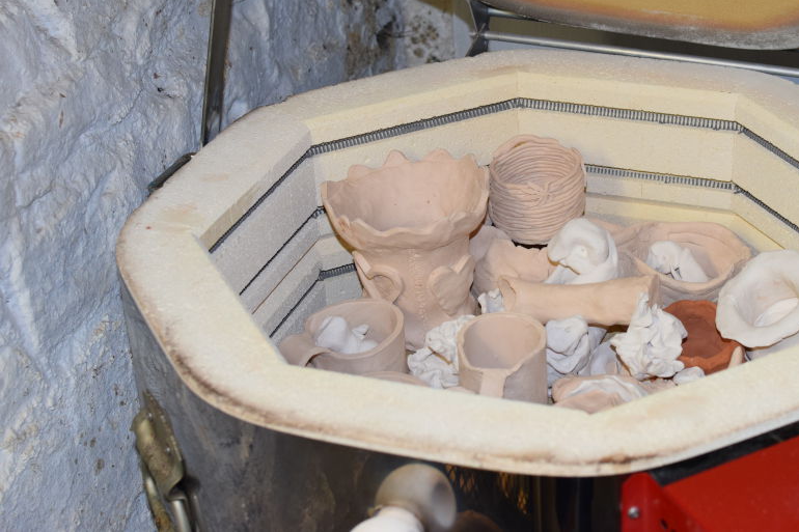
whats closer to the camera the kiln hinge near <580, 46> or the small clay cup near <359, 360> small clay cup
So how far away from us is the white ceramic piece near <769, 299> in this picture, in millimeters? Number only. 1402
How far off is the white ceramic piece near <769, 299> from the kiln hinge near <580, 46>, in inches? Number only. 14.9
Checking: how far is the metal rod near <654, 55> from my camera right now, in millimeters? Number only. 1630
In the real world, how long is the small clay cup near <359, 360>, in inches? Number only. 4.0
